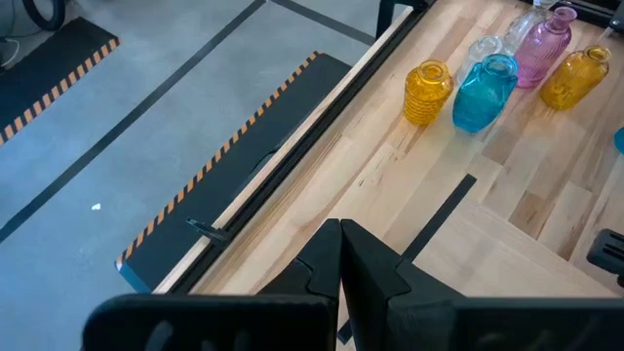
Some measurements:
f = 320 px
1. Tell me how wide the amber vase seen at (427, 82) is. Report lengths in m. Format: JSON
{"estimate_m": 0.065}
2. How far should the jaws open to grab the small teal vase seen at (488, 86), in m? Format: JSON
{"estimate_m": 0.064}
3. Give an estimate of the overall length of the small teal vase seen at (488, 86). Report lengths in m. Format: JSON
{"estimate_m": 0.122}
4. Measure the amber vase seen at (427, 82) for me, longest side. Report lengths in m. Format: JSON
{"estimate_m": 0.102}
